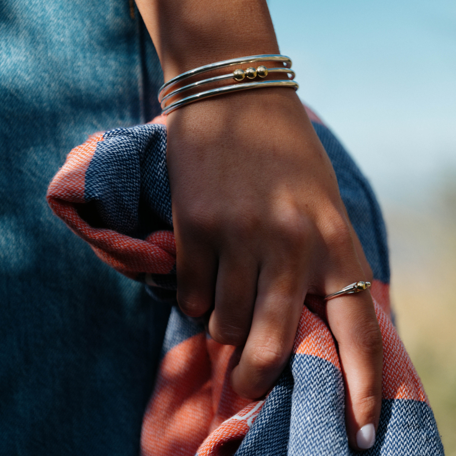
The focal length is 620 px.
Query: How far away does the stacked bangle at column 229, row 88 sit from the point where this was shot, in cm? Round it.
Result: approximately 28 centimetres
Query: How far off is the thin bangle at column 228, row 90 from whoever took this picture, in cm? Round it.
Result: approximately 28 centimetres
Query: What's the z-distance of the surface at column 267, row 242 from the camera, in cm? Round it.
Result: approximately 27 centimetres
